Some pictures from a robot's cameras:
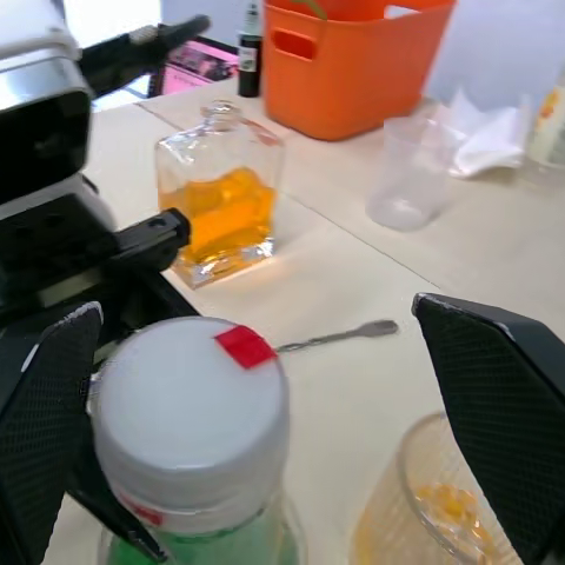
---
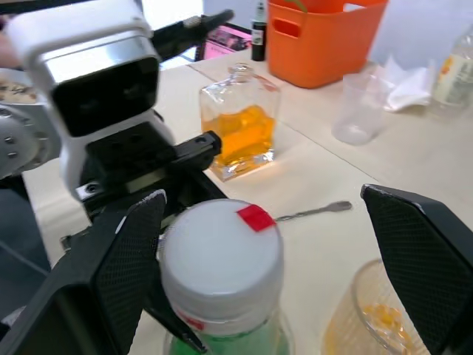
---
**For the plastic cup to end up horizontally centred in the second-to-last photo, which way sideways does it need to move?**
left

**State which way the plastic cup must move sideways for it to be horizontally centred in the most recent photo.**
left

